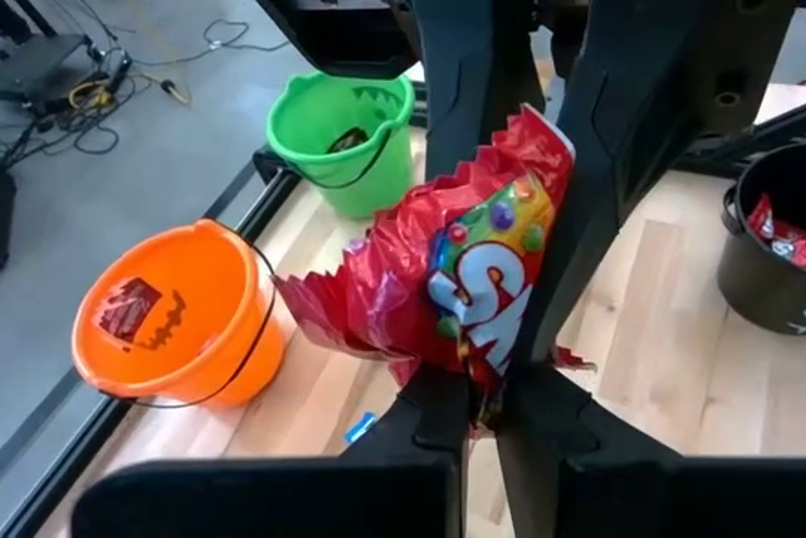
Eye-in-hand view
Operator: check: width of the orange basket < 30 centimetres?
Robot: yes
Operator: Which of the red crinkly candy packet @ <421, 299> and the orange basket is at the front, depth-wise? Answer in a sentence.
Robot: The nearer one is the red crinkly candy packet.
